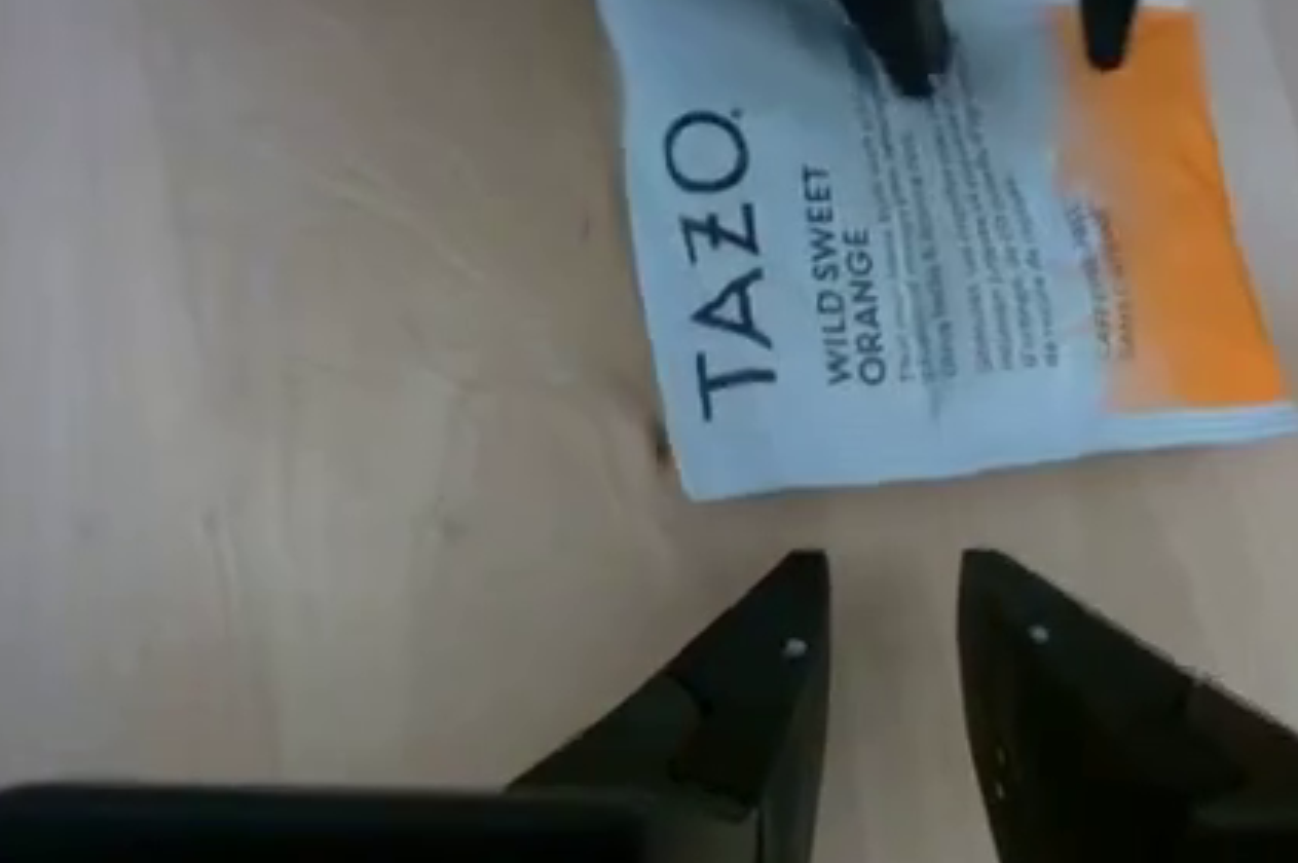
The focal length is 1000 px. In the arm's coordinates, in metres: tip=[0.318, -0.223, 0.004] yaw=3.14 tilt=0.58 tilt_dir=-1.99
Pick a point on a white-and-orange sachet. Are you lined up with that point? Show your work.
White-and-orange sachet: at (941, 217)
Spot straight below the gripper: (858, 591)
Offset right in the picture ≈ 0.007 m
Offset up in the picture ≈ 0.044 m
Picture right, in the arm's axes = (cos(yaw), sin(yaw)) = (cos(3.14), sin(3.14)) = (-1.000, 0.002)
Picture up, in the arm's axes = (-sin(yaw), cos(yaw)) = (-0.002, -1.000)
Move = offset right × picture right + offset up × picture up = 0.007 × (-1.000, 0.002) + 0.044 × (-0.002, -1.000) = (-0.007, -0.044) m
New position = tip + move = (0.318, -0.223) + (-0.007, -0.044) = (0.311, -0.267) m
Length of the move = √((-0.007)² + (-0.044)²) = 0.045 m
Lined up (within 0.02 m)? 0.045 ≥ 0.02, so no
